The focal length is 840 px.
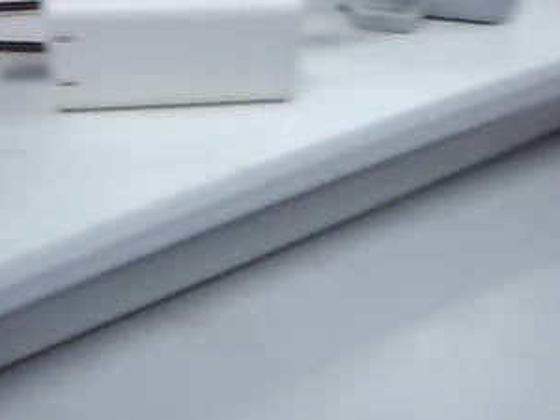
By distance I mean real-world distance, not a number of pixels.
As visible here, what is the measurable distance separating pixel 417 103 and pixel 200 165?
0.224ft

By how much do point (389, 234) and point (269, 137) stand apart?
0.064 meters

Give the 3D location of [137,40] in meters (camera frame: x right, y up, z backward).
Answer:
(-0.037, 0.044, -0.224)

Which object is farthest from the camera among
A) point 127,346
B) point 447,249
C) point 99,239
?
point 447,249

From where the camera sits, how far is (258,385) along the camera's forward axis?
0.224 meters

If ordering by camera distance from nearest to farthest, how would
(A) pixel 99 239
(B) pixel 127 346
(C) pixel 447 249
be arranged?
(A) pixel 99 239
(B) pixel 127 346
(C) pixel 447 249

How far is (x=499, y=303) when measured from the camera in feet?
0.831

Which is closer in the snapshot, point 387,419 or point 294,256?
point 387,419

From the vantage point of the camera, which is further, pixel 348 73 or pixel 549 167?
pixel 549 167

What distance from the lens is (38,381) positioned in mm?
221

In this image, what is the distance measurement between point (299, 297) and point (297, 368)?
27 millimetres

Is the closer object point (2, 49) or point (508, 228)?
point (2, 49)

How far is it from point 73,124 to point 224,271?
62 mm

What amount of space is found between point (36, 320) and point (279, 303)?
0.237ft

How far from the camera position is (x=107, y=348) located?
0.755 ft

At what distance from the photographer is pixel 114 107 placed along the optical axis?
0.771ft

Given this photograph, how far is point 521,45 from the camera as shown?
27.5 centimetres

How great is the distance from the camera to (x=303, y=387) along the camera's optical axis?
0.224 meters

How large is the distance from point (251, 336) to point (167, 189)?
0.052m

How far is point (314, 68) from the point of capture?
0.846 feet

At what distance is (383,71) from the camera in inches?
10.16

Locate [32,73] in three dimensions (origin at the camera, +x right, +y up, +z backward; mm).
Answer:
(-71, 39, -248)

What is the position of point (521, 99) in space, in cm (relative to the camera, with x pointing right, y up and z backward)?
(7.6, 3.5, -27.1)
